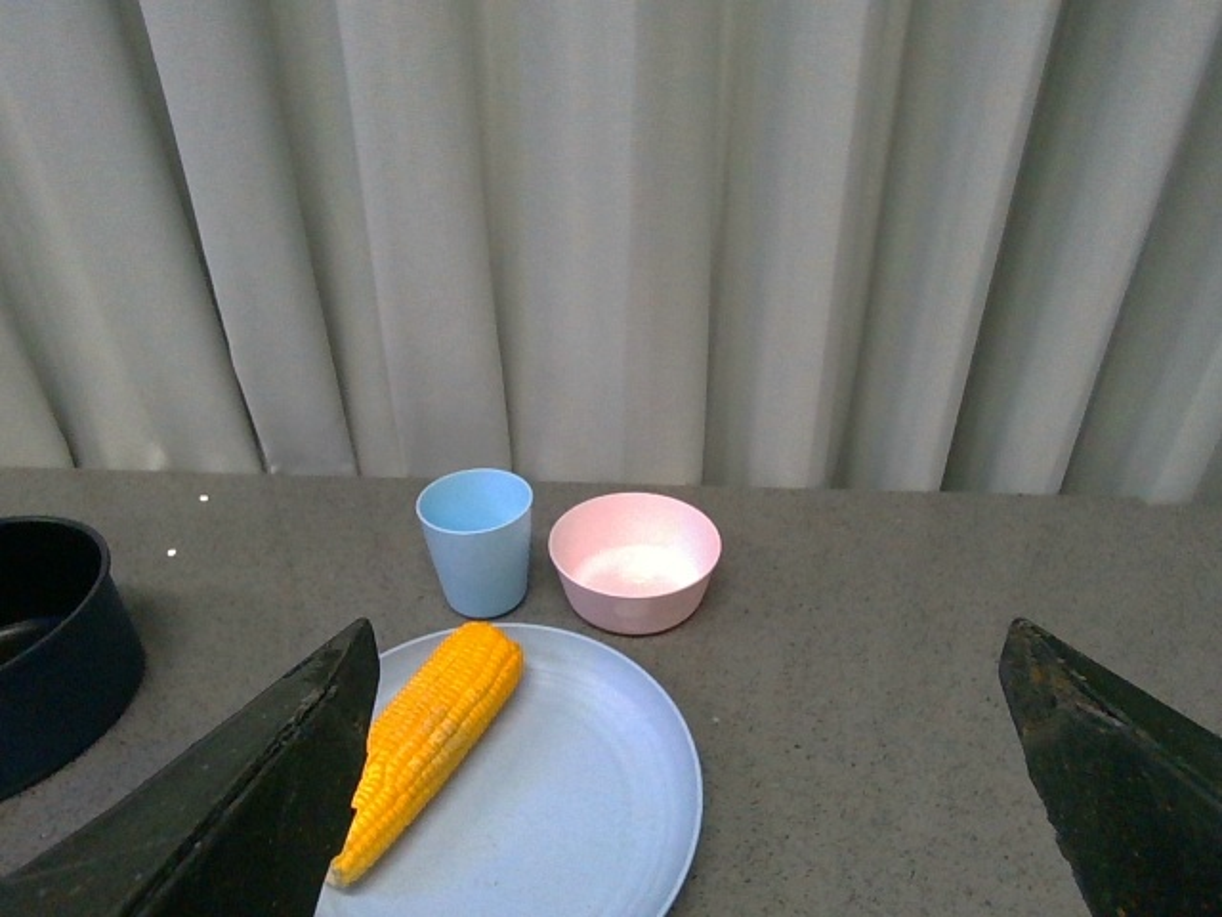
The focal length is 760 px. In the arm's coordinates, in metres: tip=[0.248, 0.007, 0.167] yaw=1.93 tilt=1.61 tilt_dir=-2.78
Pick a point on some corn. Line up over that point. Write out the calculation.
Corn: at (434, 721)
Where the gripper would land: below the picture
Offset right in the picture: about -0.105 m
Offset up in the picture: about 0.203 m
Picture right, in the arm's axes = (cos(yaw), sin(yaw)) = (cos(1.93), sin(1.93)) = (-0.352, 0.936)
Picture up, in the arm's axes = (-sin(yaw), cos(yaw)) = (-0.936, -0.352)
Move = offset right * picture right + offset up * picture up = -0.105 * (-0.352, 0.936) + 0.203 * (-0.936, -0.352) = (-0.153, -0.170) m
Target = tip + move = (0.248, 0.007) + (-0.153, -0.170) = (0.095, -0.163) m
Distance to move = sqrt((-0.153)^2 + (-0.170)^2) = 0.229 m
Already lined up (within 0.02 m)? 0.229 >= 0.02, so no
